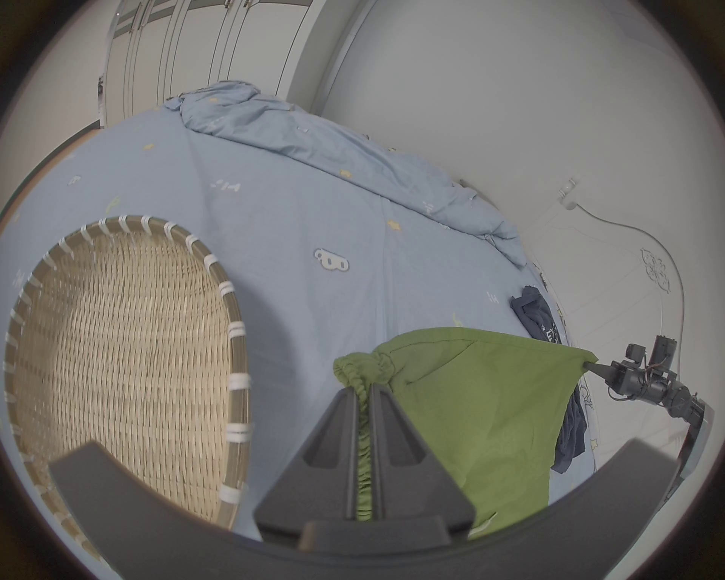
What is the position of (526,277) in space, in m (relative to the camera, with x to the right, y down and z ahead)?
(0.713, -0.054, 0.700)

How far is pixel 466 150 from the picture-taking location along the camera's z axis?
1113mm

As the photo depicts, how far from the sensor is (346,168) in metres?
0.427

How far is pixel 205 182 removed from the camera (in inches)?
9.47

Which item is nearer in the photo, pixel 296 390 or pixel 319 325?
pixel 296 390

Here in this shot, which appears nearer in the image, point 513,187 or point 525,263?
point 525,263

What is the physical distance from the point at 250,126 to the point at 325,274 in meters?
0.470

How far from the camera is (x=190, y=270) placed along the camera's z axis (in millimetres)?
132

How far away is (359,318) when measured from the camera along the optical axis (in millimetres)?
236

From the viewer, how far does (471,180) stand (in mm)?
1287

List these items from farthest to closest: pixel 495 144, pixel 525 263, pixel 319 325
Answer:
1. pixel 495 144
2. pixel 525 263
3. pixel 319 325

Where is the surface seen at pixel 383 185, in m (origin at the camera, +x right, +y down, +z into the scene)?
(0.052, -0.265, 0.458)

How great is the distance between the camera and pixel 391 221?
40.1cm

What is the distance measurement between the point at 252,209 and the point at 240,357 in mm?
246

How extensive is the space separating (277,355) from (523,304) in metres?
0.578

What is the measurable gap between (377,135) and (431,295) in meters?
1.335

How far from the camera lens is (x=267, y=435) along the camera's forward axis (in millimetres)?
129

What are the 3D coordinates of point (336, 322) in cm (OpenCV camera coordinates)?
(-3.0, 3.6, 21.9)

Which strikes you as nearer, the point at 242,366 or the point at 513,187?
the point at 242,366

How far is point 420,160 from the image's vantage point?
2.043ft

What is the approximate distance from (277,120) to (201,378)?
60.3cm

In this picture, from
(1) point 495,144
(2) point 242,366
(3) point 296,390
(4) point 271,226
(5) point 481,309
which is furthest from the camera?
(1) point 495,144

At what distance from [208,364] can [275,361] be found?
60 millimetres
